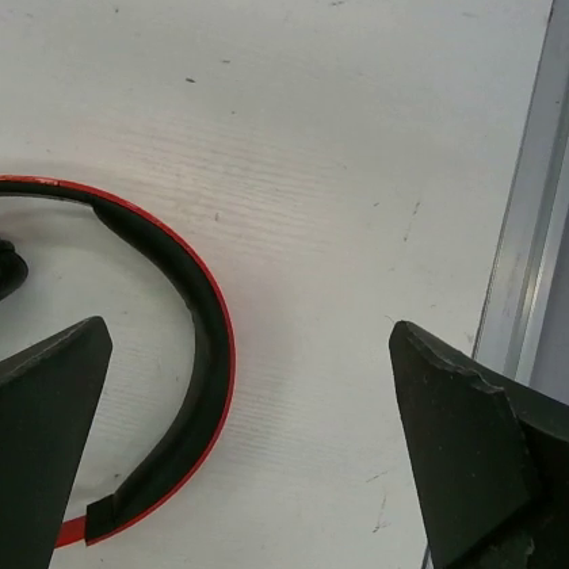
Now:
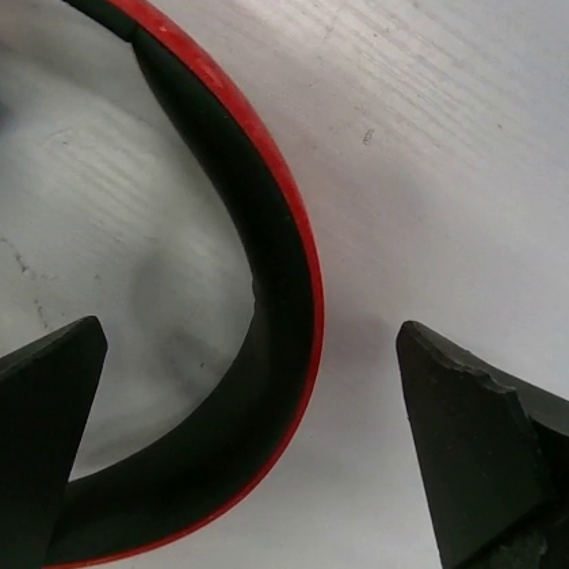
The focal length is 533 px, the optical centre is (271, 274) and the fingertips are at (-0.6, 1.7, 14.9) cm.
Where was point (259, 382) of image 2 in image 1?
[209, 361]
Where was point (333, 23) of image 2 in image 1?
[179, 172]
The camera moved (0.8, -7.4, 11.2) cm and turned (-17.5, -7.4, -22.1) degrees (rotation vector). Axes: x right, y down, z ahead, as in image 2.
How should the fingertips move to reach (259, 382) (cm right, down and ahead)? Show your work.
Match in image 1: (209, 361)
Lens distortion: small
With the camera's turn undone = (209, 361) rotated by (17.5, 7.4, 22.1) degrees = (280, 184)
Shift in y = 184 - 382 = -198 px
Pixels from centre = 184 - 274 = -90 px
Depth = (focal length · move down - pixels from centre · move ahead) / shift = (533 · (-7.4) - (-90) · 11.2) / (-198) = (-3944.2 - (-1008)) / (-198) = -2936.2 / (-198) = 14.8 cm
Right of the camera = (x - centre x) · depth / focal length = (259 - 271) · 14.8 / 533 = -0.3 cm
Down from the camera = (y - centre y) · depth / focal length = (382 - 274) · 14.8 / 533 = 3.0 cm
Offset = (right, down, depth) - fingertips = (-0.3, 3.0, 14.8) - (-0.6, 1.7, 14.9) = (0.3, 1.3, -0.1) cm
If I closed now, would that point be between the fingertips? yes
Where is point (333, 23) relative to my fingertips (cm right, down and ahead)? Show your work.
Match in image 1: (179, 172)
Lens distortion: too large to triangulate
Estimated depth ≈ 13.4 cm
Right of the camera = (x - centre x) · depth / focal length = (333 - 271) · 13.4 / 533 = 1.6 cm
Down from the camera = (y - centre y) · depth / focal length = (23 - 274) · 13.4 / 533 = -6.3 cm
Offset = (right, down, depth) - fingertips = (1.6, -6.3, 13.4) - (-0.6, 1.7, 14.9) = (2.2, -8.0, -1.5) cm
If I closed now, would that point be between the fingertips? no
